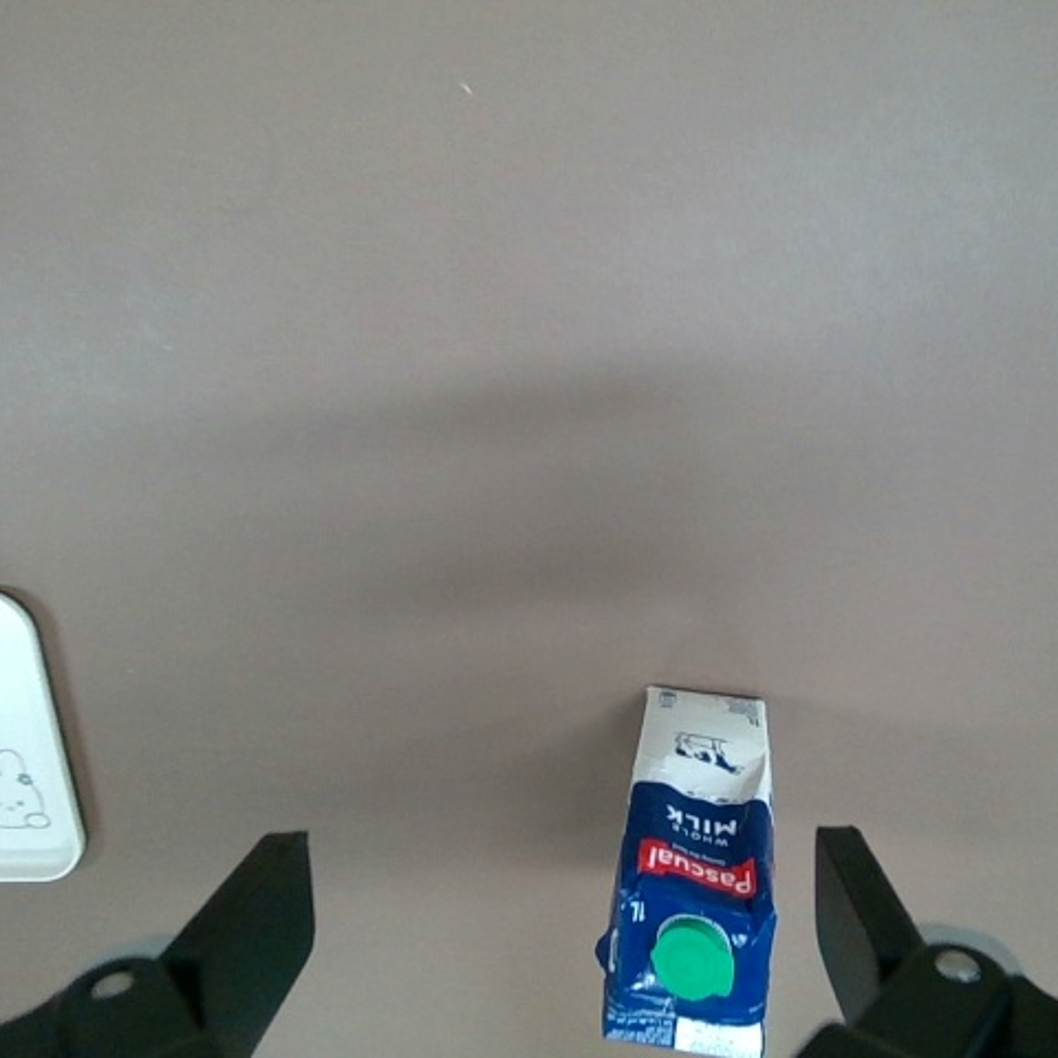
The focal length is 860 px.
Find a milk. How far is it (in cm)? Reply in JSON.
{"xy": [693, 895], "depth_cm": 37.3}
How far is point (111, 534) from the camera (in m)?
0.552
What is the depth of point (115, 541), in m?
0.553
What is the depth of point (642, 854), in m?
0.393
